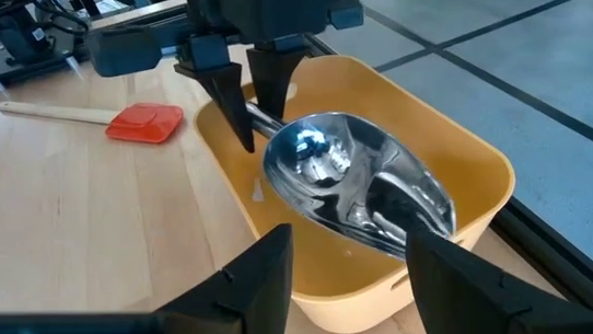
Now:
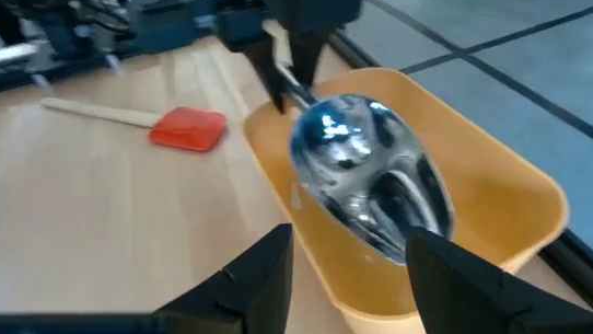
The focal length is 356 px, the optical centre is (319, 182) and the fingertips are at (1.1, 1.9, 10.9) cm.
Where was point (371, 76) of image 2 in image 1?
[327, 64]
